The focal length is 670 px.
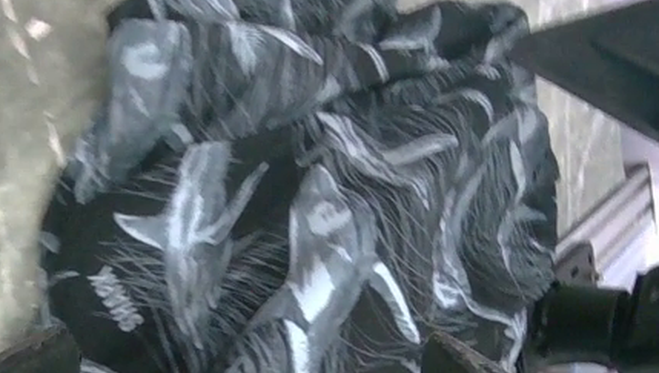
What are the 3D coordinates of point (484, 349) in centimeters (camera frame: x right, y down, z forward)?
(7.8, 8.3, 33.7)

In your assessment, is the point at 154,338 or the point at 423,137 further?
the point at 423,137

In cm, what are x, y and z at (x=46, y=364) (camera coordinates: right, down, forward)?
(-5.4, 3.4, 12.1)

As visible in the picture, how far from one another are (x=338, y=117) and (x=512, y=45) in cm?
9.7

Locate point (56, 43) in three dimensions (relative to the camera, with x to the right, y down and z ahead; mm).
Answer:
(-112, -58, 269)

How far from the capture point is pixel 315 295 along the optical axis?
23.3 cm

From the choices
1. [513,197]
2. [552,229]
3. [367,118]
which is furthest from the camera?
[552,229]

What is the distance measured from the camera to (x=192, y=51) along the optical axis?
0.247 meters

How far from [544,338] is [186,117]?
406mm

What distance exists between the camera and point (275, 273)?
236mm

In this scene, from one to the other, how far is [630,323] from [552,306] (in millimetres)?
62

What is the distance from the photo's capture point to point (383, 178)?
272 mm

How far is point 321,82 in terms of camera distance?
0.271 meters

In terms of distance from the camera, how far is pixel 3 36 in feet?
0.829

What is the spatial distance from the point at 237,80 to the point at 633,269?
0.629 m

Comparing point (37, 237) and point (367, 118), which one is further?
point (367, 118)

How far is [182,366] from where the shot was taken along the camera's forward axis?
23.2 cm

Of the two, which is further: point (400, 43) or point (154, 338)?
point (400, 43)

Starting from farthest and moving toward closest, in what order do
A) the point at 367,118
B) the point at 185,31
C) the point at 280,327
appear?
the point at 367,118 > the point at 185,31 > the point at 280,327

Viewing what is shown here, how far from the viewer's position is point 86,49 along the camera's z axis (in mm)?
279

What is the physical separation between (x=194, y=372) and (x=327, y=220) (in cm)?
7.4

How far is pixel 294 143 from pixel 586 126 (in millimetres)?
476

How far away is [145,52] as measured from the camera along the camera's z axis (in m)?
0.238
